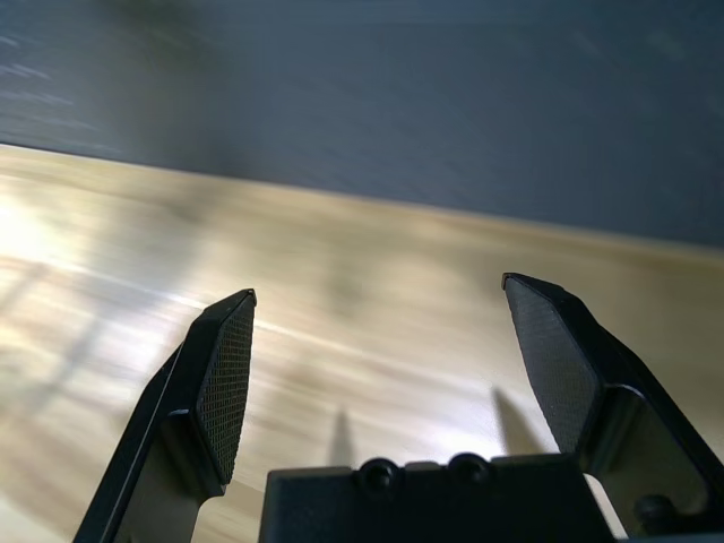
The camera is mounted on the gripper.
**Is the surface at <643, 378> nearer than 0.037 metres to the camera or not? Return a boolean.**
false

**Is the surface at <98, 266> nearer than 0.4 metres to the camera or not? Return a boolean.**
true

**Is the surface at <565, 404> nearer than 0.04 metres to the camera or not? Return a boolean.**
false

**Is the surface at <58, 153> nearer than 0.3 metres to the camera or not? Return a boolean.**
false

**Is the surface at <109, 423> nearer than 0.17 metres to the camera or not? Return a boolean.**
false

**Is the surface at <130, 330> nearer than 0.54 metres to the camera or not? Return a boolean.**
true

